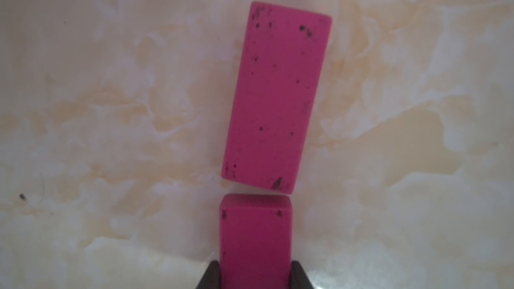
vertical offset of the block at (253, 217) from the tool axis in the gripper's own frame? Answer in millimetres. Roughly is fine. Number only. Count down as positive.
=> -31
